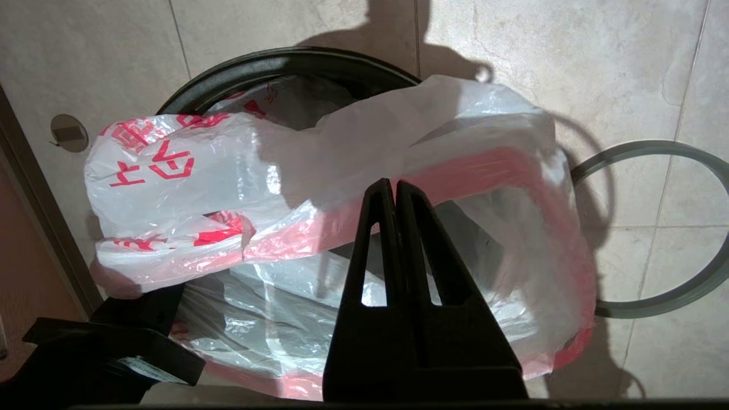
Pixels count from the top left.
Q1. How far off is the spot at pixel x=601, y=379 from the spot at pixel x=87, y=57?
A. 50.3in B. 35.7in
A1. B

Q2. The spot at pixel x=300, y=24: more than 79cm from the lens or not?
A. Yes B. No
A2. B

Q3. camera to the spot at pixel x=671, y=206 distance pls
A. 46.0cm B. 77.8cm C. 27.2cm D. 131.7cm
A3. A

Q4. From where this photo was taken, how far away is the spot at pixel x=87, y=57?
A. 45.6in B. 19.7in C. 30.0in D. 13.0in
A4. B

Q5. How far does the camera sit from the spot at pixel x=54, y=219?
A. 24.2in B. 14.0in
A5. A

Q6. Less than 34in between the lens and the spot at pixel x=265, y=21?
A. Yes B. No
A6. A

